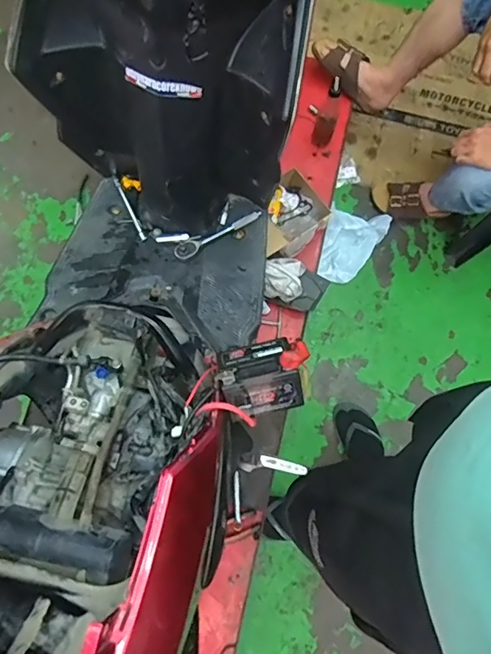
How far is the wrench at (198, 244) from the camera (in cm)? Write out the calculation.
Edge pixels: (174, 255), (261, 212)
True size parallel to the image plane ≈ 19.4 cm
Size in pixels = √((261 - 174)² + (255 - 212)²) = 97 px
Focal length ≈ 480 px
Distance from the camera = focal length · true size / size in pixels = 480 · 19.4 / 97 = 96.0 cm
